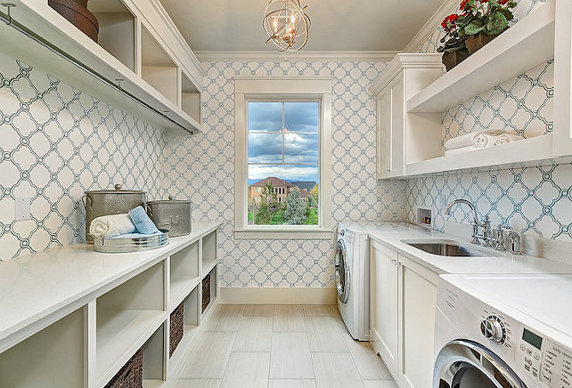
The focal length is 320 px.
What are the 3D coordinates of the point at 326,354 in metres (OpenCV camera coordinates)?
(0.31, 1.22, 2.39)

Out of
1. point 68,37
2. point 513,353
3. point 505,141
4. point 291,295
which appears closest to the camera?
point 513,353

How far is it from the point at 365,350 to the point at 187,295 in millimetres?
1448

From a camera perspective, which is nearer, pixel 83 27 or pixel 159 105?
pixel 83 27

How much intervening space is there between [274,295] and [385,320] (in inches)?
59.5

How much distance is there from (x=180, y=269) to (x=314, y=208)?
5.21 ft

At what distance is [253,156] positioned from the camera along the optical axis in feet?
11.7

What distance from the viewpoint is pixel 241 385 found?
2014mm

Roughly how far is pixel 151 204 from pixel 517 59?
7.60ft

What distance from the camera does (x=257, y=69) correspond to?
3.43 meters

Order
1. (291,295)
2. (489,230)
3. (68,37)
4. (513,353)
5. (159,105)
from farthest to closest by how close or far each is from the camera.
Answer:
1. (291,295)
2. (159,105)
3. (489,230)
4. (68,37)
5. (513,353)

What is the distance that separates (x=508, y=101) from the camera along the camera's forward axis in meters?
1.86

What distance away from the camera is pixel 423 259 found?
1.55 meters

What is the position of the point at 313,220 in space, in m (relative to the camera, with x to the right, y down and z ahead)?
(0.31, 0.30, 3.58)

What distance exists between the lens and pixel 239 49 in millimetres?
3344

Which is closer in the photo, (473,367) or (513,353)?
(513,353)

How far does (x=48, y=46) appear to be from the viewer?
134 cm

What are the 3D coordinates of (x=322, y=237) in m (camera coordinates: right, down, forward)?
(0.40, 0.47, 3.44)

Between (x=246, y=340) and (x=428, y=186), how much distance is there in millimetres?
2087

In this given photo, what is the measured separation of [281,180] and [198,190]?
36.6 inches

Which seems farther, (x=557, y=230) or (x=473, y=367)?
(x=557, y=230)

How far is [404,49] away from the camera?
3.32 m

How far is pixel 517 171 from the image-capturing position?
5.90 feet
